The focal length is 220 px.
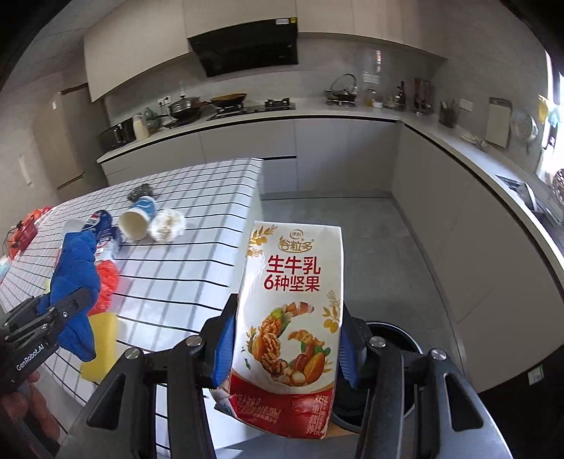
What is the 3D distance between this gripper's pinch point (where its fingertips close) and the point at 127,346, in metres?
0.249

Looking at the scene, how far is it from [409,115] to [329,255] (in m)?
2.042

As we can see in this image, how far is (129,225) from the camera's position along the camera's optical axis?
34.7cm

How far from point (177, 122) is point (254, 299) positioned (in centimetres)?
209.3

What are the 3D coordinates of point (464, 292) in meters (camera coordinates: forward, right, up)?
(0.828, 0.961, -0.262)

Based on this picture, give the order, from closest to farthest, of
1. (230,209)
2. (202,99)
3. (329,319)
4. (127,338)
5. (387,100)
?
(329,319)
(127,338)
(230,209)
(387,100)
(202,99)

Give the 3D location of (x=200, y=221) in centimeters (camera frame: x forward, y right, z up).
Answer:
(38.8, -15.9, 4.1)

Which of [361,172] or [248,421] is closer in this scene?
[248,421]

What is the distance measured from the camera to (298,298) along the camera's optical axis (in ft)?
0.317

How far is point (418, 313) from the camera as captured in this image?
105.1 centimetres

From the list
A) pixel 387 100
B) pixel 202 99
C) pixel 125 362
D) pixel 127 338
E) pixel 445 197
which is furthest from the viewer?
pixel 202 99

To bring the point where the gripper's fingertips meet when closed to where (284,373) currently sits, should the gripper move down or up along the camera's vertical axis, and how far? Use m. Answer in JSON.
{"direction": "down", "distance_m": 0.020}

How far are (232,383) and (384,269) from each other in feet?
4.626

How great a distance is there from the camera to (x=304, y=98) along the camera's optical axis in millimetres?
1733

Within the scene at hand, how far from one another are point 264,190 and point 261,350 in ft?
6.161

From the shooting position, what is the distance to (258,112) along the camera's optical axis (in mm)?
1438

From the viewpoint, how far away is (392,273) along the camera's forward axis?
4.205 feet

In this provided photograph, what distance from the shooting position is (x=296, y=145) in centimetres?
156.8

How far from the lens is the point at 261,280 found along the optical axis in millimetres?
102

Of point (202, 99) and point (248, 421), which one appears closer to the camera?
point (248, 421)

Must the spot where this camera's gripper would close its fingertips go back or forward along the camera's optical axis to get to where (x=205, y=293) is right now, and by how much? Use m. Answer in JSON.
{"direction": "forward", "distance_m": 0.144}

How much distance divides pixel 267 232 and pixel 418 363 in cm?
9.6

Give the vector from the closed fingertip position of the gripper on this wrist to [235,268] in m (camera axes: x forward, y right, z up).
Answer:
(0.199, -0.076, -0.002)

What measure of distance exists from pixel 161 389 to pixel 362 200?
6.539 ft

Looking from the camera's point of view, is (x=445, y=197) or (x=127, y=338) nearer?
(x=127, y=338)

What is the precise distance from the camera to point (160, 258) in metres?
0.326

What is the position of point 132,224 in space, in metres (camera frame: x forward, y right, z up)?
(0.348, -0.296, 0.037)
